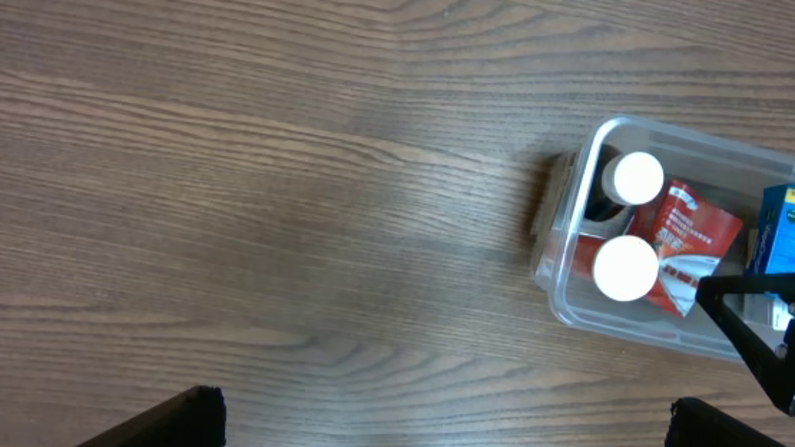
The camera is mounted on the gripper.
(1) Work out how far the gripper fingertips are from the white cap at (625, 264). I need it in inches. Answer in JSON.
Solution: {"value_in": 7.0}
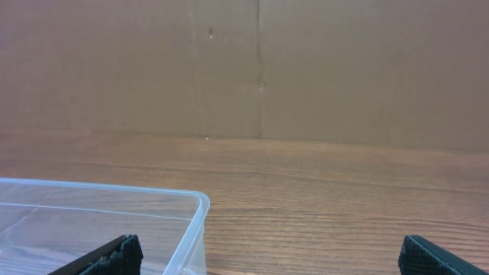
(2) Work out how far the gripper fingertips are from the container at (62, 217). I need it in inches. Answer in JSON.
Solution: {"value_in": 14.2}
